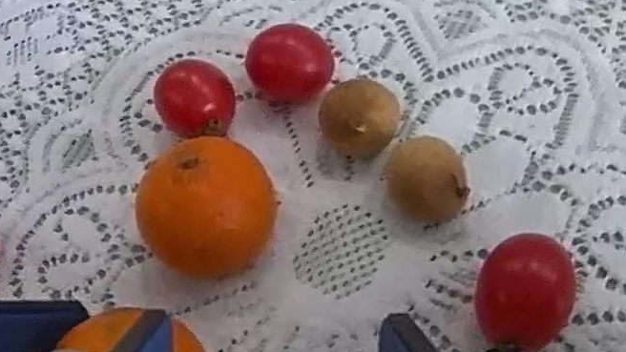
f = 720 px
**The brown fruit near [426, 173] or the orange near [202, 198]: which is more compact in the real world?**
The brown fruit.

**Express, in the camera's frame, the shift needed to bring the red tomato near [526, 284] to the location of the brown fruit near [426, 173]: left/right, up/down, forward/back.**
Left by 24 mm, then up by 31 mm, then forward by 29 mm.

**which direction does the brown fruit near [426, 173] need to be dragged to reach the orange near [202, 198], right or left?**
Left.

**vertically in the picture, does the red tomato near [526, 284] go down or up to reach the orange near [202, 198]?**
Up.

